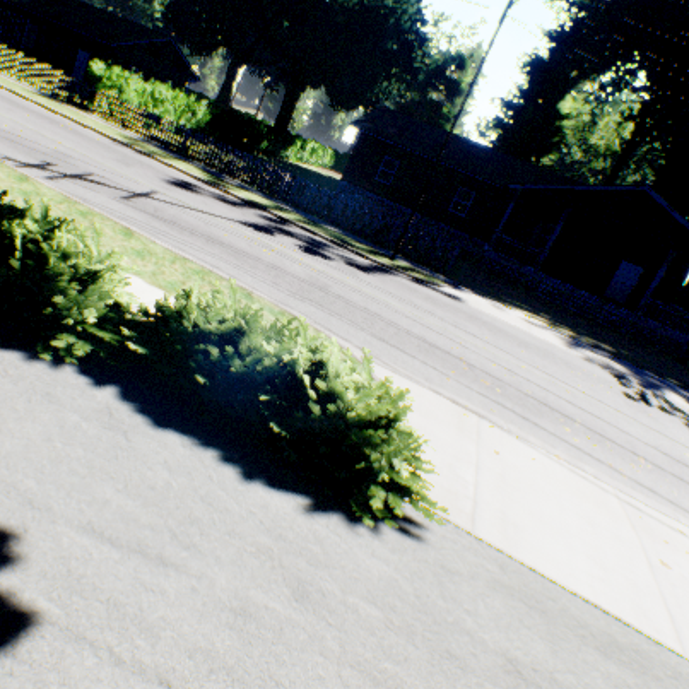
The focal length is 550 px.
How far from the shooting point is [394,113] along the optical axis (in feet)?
121

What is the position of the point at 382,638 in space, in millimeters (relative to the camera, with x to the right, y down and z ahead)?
(247, 2095, 4389)

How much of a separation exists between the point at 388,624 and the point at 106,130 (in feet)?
70.1

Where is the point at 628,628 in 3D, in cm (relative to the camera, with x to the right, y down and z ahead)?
(266, 263, 595)

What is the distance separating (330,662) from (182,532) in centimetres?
137

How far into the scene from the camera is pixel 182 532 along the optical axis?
14.3 ft

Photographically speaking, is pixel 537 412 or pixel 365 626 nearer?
pixel 365 626

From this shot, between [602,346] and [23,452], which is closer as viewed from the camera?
[23,452]

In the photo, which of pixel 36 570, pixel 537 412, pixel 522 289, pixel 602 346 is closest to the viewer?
pixel 36 570

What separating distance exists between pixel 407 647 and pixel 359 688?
0.61 meters

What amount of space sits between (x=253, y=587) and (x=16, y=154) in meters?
12.3

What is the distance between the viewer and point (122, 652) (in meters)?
3.37

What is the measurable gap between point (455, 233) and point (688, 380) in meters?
15.3

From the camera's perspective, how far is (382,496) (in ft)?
18.5

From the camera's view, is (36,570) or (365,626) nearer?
(36,570)

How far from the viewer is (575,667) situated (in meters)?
5.10

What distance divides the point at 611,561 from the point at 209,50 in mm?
72409

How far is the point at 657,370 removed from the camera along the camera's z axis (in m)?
21.8

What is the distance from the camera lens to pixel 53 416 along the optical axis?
4.79 meters

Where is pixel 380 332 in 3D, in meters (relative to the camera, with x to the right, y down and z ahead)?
(0.69, -0.31, 11.22)

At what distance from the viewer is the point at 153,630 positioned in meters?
3.57

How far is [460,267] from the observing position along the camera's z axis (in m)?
26.4

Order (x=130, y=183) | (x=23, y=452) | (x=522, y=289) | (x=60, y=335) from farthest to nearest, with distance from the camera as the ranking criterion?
1. (x=522, y=289)
2. (x=130, y=183)
3. (x=60, y=335)
4. (x=23, y=452)
